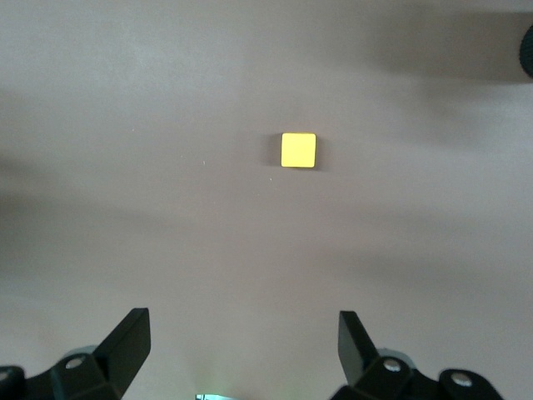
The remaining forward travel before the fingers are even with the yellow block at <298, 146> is 0.326m.
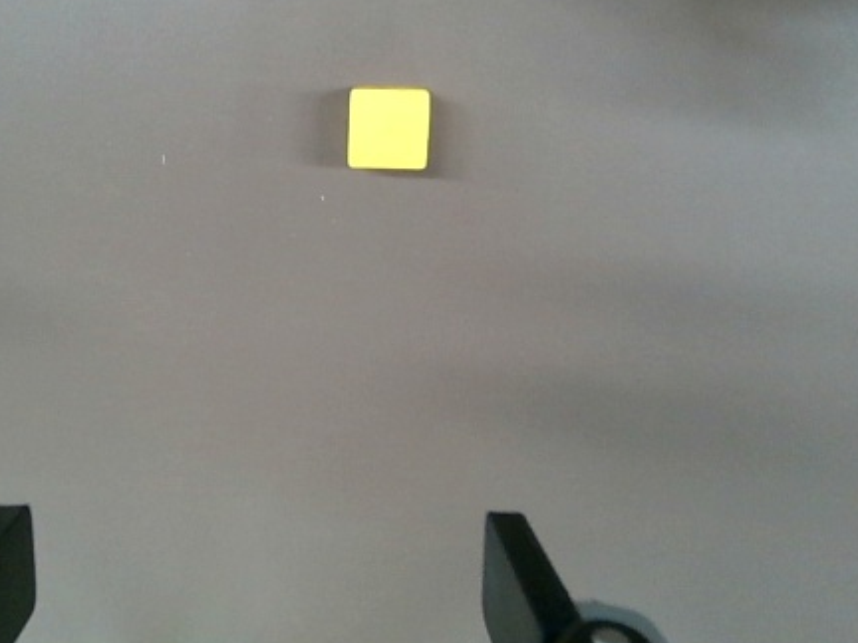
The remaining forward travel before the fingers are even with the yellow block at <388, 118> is 0.325m.
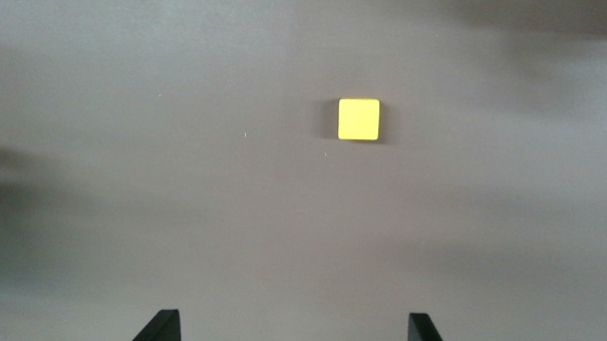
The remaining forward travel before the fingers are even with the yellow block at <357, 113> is 0.326m.
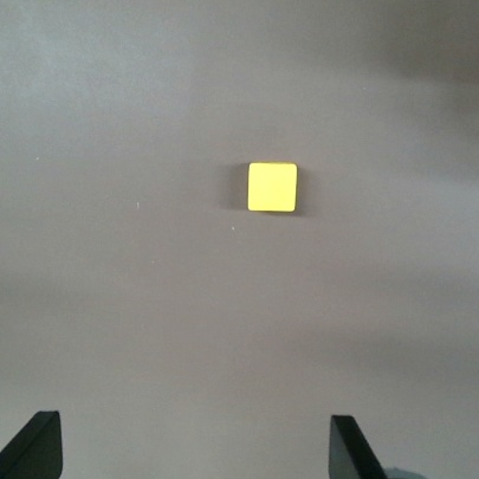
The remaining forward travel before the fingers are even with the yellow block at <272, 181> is 0.326m.
